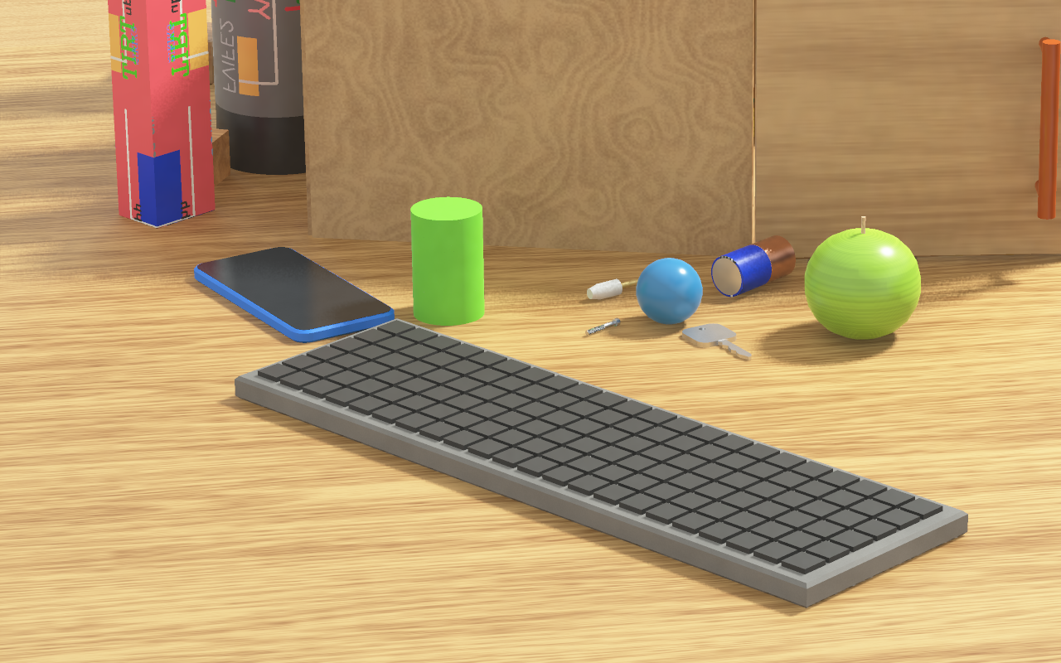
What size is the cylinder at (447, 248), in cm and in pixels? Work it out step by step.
Actual span ≈ 7.7 cm
Endpoints: (446, 197), (449, 325)
Apparent span = √((449 - 446)² + (325 - 197)²) = 128 px
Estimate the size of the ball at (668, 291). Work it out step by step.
Actual span ≈ 3.9 cm
Endpoints: (646, 314), (692, 268)
Apparent span = √((692 - 646)² + (314 - 268)²) = 65 px
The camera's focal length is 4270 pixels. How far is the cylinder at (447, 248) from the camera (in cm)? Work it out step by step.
Depth = focal length · actual span / apparent span = 4270 · 7.7 / 128 = 256.9 cm
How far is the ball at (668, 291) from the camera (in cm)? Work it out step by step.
Depth = focal length · actual span / apparent span = 4270 · 3.9 / 65 = 256.2 cm
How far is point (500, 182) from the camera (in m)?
2.678
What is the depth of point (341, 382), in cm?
243.1
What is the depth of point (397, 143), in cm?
268.1
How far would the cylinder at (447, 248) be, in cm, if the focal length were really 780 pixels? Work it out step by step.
Depth = focal length · actual span / apparent span = 780 · 7.7 / 128 = 46.9 cm
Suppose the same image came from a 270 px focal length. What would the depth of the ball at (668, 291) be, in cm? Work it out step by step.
Depth = focal length · actual span / apparent span = 270 · 3.9 / 65 = 16.2 cm
